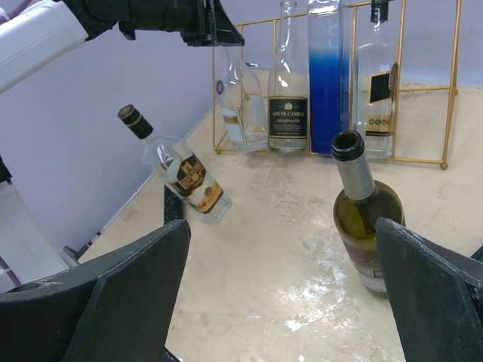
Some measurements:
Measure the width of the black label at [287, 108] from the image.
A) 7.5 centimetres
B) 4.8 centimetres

A)

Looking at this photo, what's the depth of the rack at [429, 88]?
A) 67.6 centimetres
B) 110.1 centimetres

A)

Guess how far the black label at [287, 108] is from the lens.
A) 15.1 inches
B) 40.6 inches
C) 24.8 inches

C)

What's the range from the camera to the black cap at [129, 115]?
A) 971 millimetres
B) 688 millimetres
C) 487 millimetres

C)

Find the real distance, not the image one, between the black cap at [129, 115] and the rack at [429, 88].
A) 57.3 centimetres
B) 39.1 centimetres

A)

